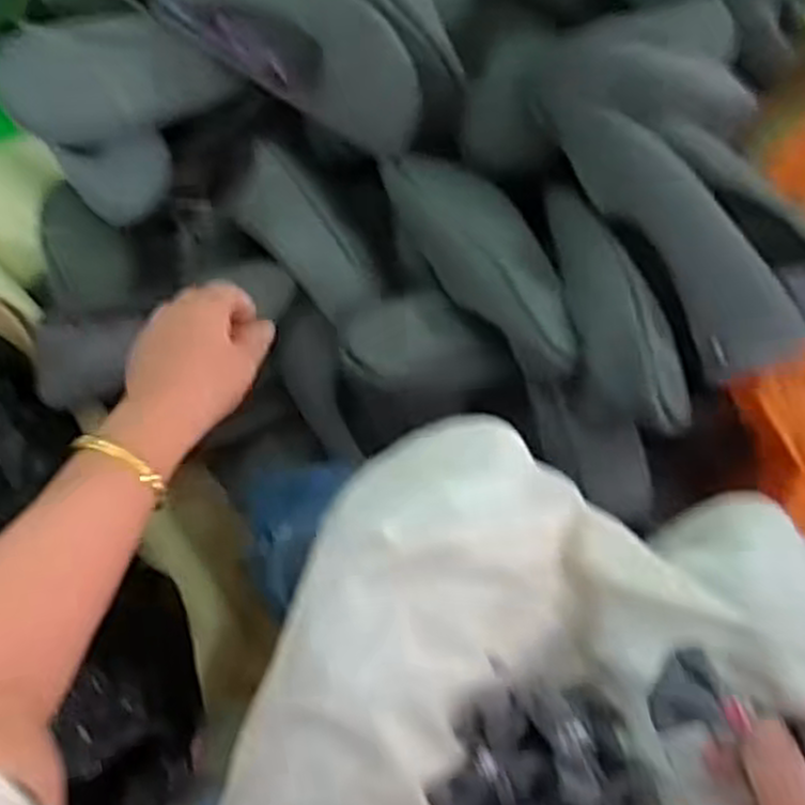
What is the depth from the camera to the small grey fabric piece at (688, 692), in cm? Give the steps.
Opposite edges: (647, 704), (737, 704)
Actual span across the line of sight ≈ 4.2 cm
Span in the image = 737 − 647 = 90 px
Focal length ≈ 860 px
Depth = focal length × actual span / span in the image = 860 × 4.2 / 90 = 40.1 cm
